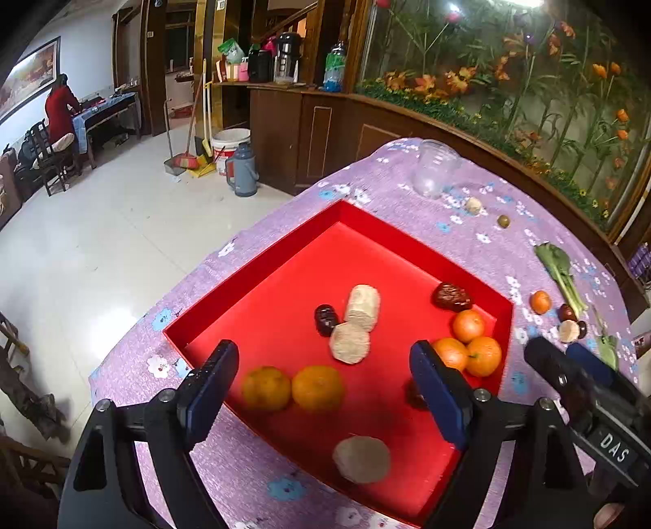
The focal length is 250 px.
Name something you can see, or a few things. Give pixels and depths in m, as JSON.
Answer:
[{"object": "dark date", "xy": [325, 320], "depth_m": 0.196}, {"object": "red date", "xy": [451, 296], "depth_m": 0.223}, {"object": "red tray", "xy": [260, 277], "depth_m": 0.226}, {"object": "pale round slice", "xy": [361, 459], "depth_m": 0.118}]

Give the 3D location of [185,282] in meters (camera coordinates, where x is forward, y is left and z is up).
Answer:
(0.218, 0.136, -0.008)

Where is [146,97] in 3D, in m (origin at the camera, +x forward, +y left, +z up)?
(2.003, 2.328, 2.306)

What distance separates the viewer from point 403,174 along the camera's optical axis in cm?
42.9

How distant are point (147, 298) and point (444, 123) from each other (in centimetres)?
175.3

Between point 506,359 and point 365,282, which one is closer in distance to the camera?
point 506,359

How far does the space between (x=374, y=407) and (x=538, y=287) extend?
332 millimetres

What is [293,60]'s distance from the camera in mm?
1180

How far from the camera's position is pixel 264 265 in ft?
0.727

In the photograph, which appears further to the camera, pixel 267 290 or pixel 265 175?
pixel 265 175

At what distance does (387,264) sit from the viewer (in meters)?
0.269

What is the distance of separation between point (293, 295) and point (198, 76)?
7.050 feet

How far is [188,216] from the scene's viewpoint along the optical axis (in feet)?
4.660

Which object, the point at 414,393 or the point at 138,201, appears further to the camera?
the point at 138,201

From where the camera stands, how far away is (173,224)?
1366 millimetres

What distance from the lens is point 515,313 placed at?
249 millimetres

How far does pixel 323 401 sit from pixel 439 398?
0.285 ft

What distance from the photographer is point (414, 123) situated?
3.520 ft
